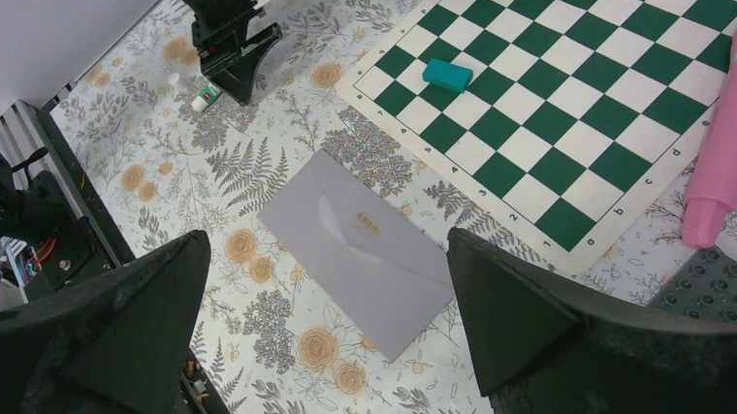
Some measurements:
Forward distance along the tool axis, fingertips to the floral cloth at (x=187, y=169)?
(a) 43.0cm (b) 29.2cm (c) 19.8cm
(b) 29.2cm
For alignment with the envelope, is a rightward move of the end effector required?
(a) No (b) Yes
(b) Yes
Report the depth value at the envelope.
(a) 42.0cm (b) 5.8cm (c) 11.2cm (d) 21.7cm
(a) 42.0cm
The teal block at (x=447, y=75) — how far ahead of the fingertips along the approach axis?
(a) 50.3cm (b) 82.1cm (c) 30.8cm (d) 134.0cm
(c) 30.8cm
The teal block at (x=447, y=75) sideways from the fingers: how far?
(a) left: 13.0cm (b) right: 13.0cm
(b) right: 13.0cm
Check the distance from my fingertips to the chessboard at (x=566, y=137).
(a) 75.1cm (b) 35.2cm
(b) 35.2cm
